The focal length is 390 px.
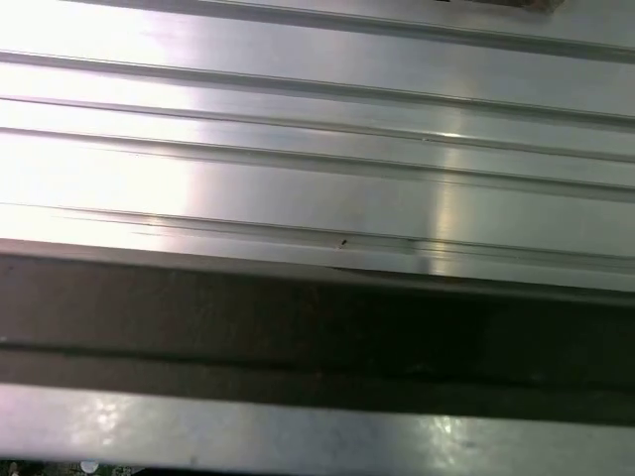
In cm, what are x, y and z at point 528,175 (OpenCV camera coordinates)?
(12.0, -3.9, 22.0)

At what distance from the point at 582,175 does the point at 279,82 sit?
7.04 inches

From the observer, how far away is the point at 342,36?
0.22 m

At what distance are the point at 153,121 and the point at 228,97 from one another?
0.139 feet

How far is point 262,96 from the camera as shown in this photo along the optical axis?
0.696 ft

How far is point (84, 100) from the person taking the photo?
0.677 feet

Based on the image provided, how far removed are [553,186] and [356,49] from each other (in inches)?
5.38

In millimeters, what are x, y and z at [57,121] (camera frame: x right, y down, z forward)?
(-139, -65, 208)

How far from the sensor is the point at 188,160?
214mm

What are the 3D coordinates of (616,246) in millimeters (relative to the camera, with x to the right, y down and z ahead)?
(179, 2, 231)

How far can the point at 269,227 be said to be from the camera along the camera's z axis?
0.744 ft

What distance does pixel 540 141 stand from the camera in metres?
0.22

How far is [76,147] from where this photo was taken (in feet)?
0.70

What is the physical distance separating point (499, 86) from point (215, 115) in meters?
0.16

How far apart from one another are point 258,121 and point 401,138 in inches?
3.12

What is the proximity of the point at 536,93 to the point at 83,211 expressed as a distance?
26.5 centimetres

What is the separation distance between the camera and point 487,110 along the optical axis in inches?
8.65

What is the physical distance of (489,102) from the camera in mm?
218
